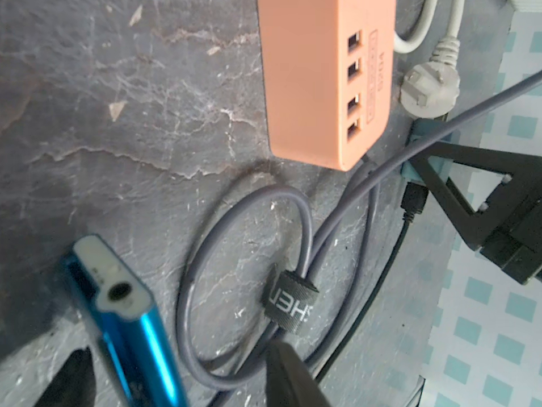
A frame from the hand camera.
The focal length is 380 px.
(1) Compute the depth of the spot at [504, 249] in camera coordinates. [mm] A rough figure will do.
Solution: 289 millimeters
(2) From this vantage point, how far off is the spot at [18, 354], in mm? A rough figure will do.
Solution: 89 millimeters
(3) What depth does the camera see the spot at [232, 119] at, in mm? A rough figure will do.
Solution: 140 millimeters
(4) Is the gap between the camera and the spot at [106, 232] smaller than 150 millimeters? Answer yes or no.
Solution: yes
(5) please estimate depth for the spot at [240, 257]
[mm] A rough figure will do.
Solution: 168 millimeters
